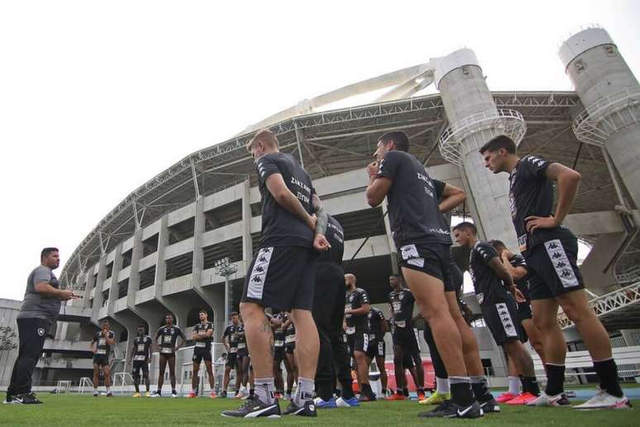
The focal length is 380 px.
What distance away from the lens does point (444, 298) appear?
2562 mm

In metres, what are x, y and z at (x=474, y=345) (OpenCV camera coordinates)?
(1.18, 1.01, 2.89)

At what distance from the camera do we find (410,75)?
3453 cm

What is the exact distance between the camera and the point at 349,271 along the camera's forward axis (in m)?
27.0

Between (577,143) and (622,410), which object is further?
(577,143)

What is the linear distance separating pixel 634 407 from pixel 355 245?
2233 cm

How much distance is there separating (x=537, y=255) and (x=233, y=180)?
3223 cm

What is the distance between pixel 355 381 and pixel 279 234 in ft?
25.3

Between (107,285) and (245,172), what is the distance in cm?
1861

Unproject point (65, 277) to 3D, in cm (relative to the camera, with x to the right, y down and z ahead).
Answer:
(-3707, 934, 5497)

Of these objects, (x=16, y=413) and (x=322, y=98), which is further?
(x=322, y=98)

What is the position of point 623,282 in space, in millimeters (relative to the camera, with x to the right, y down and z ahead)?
(20745, 4726, 25812)

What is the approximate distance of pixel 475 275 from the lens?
466 centimetres

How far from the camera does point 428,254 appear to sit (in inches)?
105

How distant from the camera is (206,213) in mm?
31156

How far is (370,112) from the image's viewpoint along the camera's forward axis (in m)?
27.0

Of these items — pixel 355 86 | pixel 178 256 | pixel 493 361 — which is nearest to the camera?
pixel 493 361

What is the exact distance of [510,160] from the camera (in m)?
3.45

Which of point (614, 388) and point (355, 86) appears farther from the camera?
point (355, 86)

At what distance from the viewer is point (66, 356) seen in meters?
47.3

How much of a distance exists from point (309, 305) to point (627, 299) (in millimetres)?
19824

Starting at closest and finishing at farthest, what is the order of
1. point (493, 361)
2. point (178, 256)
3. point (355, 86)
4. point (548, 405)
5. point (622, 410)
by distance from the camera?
1. point (622, 410)
2. point (548, 405)
3. point (493, 361)
4. point (178, 256)
5. point (355, 86)

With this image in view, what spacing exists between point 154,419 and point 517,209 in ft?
10.8
